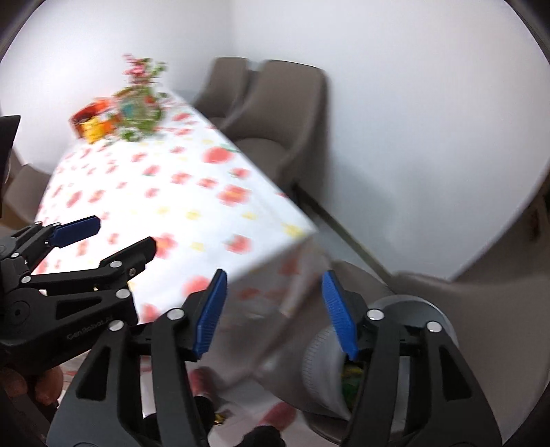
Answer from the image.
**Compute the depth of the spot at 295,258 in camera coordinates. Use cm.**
37.9 cm

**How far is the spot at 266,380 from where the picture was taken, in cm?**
43.5 cm

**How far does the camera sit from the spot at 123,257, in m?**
0.105 m

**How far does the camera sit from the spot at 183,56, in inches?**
38.0 in

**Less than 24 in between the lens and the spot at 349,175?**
Nope

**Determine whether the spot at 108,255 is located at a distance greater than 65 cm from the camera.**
Nope

